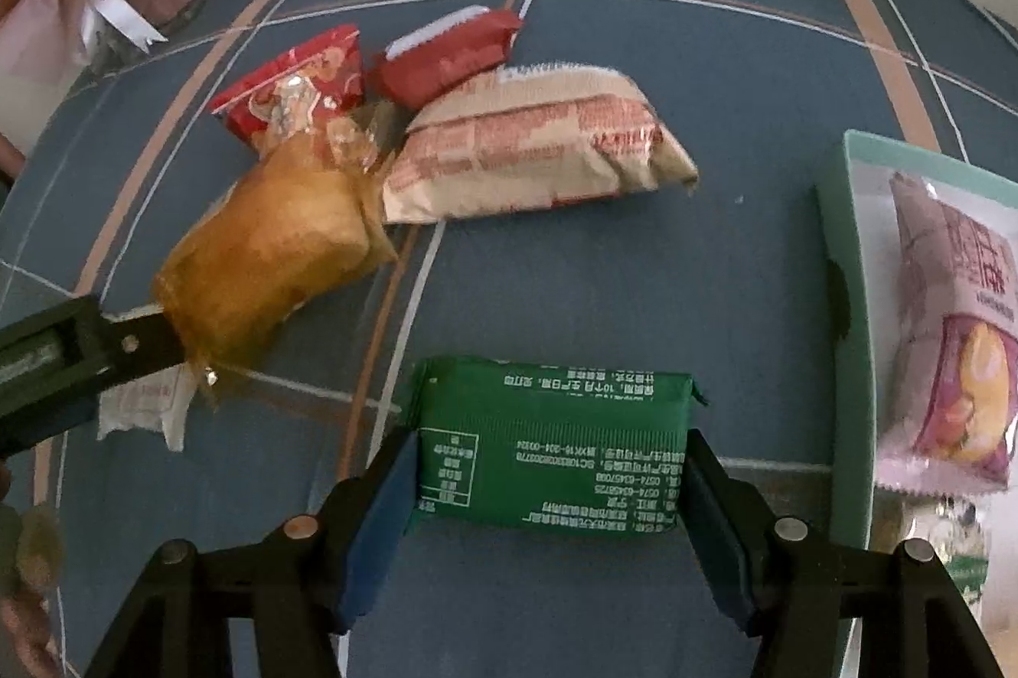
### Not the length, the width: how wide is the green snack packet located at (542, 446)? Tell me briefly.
roughly 1.5 inches

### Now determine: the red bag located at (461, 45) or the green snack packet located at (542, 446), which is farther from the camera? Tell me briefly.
The red bag lies farther out.

